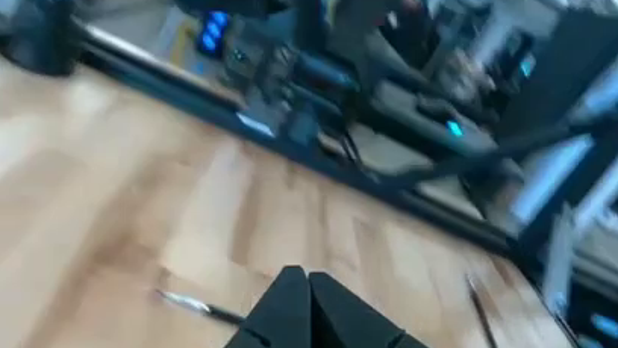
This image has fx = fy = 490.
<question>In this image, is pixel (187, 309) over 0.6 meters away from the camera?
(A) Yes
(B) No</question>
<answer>B</answer>
